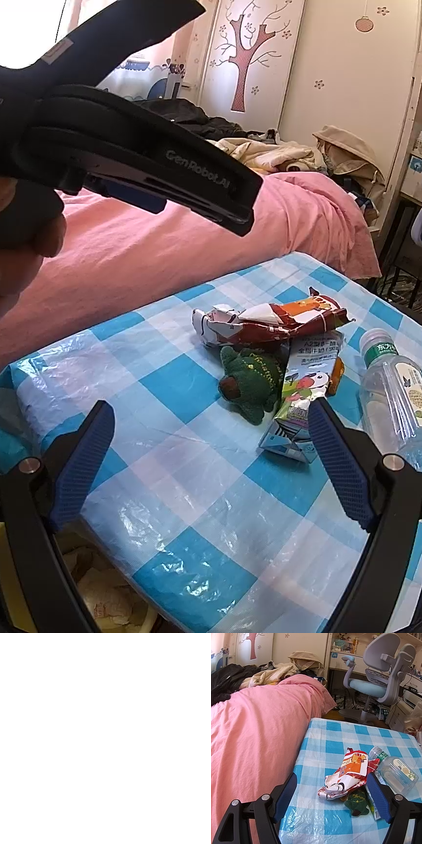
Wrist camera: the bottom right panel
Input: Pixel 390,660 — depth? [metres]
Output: 0.450 m
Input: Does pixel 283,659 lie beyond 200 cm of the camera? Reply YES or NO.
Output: NO
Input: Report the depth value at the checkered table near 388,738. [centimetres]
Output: 40.1 cm
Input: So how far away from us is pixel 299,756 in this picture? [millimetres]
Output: 309 mm
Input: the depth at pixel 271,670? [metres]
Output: 0.697 m
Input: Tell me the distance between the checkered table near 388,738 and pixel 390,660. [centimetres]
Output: 47.4 cm
